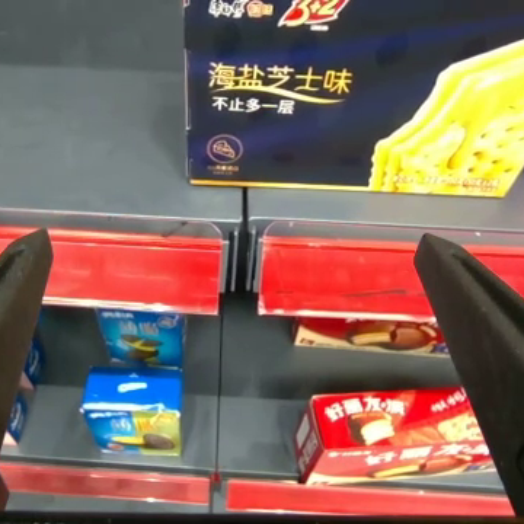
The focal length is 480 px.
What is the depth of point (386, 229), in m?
0.231
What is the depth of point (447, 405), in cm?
49.5
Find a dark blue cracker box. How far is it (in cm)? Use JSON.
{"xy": [133, 399], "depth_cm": 48.5}
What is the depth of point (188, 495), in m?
0.571
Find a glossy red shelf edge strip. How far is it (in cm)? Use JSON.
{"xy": [255, 495], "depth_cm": 55.1}
